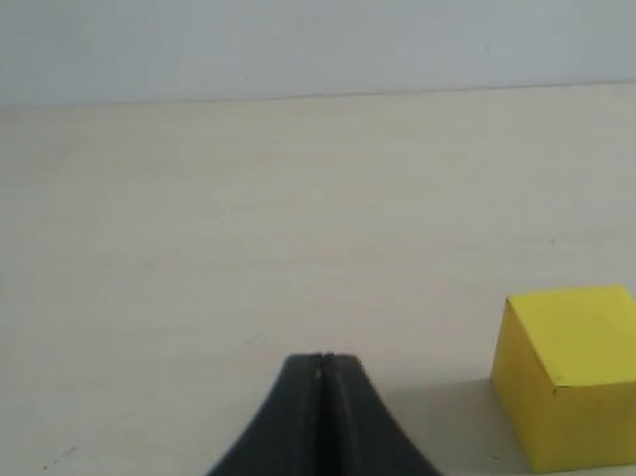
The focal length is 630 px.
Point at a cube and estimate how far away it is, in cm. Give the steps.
Pixel: (588, 378)
Endpoints: (581, 288), (599, 465)
Size in pixels = √((599 - 581)² + (465 - 288)²) = 178 px
Actual size ≈ 8.1 cm
Distance = focal length · actual size / size in pixels = 630 · 8.1 / 178 = 28.7 cm
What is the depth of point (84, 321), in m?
0.393
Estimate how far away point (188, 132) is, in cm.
60.5
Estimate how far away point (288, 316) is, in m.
0.388
